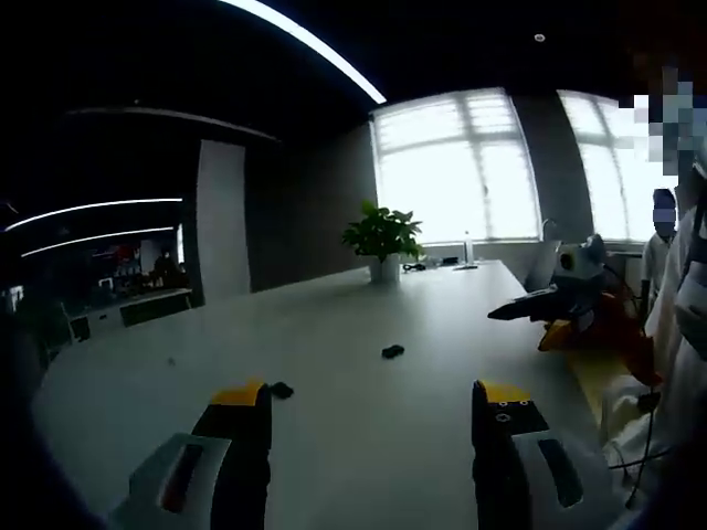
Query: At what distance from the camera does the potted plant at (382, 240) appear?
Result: Approx. 39.9 in.
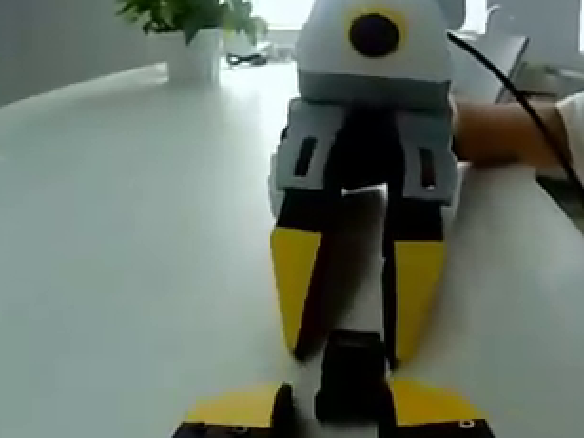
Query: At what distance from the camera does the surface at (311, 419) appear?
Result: Approx. 4.5 in.
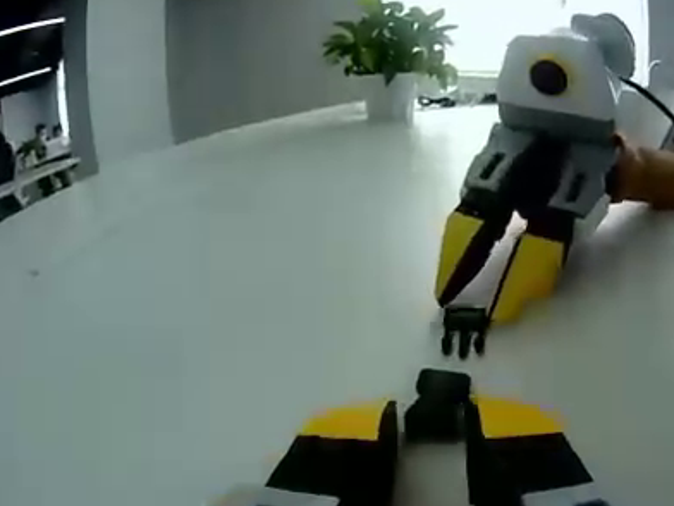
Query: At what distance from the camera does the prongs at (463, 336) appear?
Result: Approx. 5.9 in.
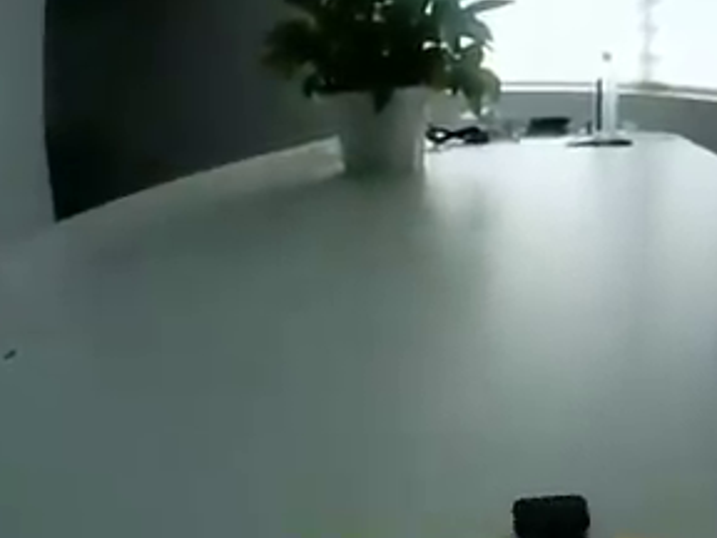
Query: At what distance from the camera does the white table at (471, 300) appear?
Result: Approx. 10.9 in.
